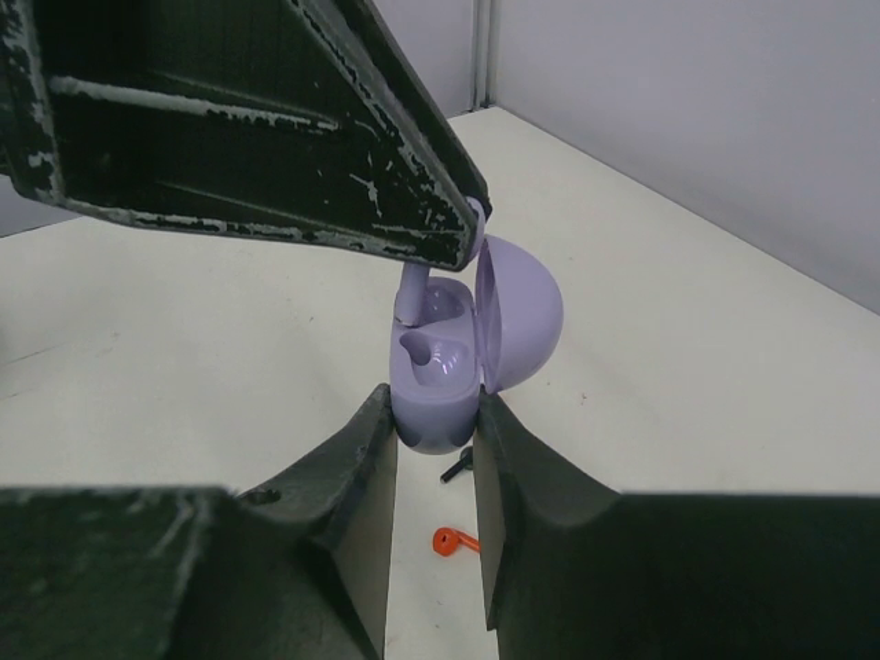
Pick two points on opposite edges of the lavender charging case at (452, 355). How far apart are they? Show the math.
Real size ≈ 4.8 cm
Edge pixels: (394, 415), (542, 264)
Apparent size = sqrt((542 - 394)^2 + (415 - 264)^2) = 211 px
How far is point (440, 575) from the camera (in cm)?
30.9
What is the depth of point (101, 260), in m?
0.523
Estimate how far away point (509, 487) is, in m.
0.081
